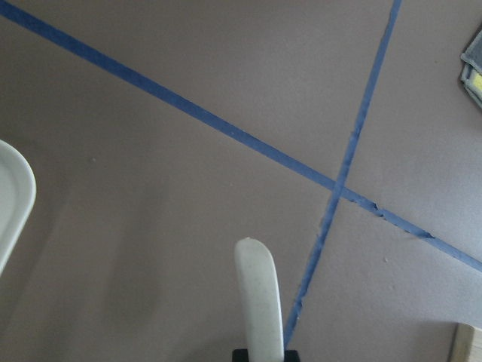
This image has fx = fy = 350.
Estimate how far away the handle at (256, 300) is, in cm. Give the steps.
Real size ≈ 1.6 cm
Edge pixels: (242, 303), (279, 297)
Size in the image = √((279 − 242)² + (303 − 297)²) = 37 px
Distance = focal length × real size ÷ size in the image = 350 × 1.6 ÷ 37 = 15.1 cm
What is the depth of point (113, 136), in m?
0.246
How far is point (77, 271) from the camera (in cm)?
23.3
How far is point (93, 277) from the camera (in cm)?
23.6
